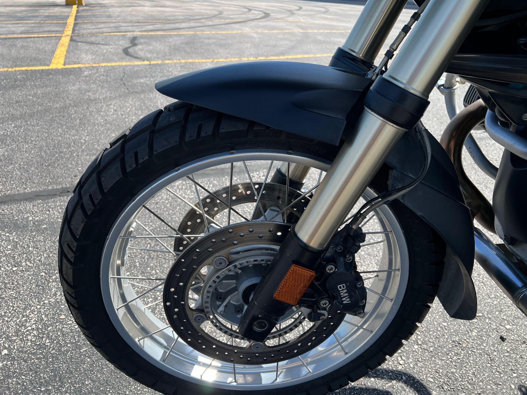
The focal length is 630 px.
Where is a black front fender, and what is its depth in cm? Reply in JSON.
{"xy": [329, 122], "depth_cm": 87.8}
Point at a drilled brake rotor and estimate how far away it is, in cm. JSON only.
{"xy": [203, 289], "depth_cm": 104.6}
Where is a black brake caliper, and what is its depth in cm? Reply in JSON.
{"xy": [344, 272], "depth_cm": 96.3}
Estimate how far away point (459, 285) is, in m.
1.01
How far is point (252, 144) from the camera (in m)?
0.94
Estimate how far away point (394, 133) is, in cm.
83.5
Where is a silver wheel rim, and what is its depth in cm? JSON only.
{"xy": [242, 375], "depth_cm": 114.4}
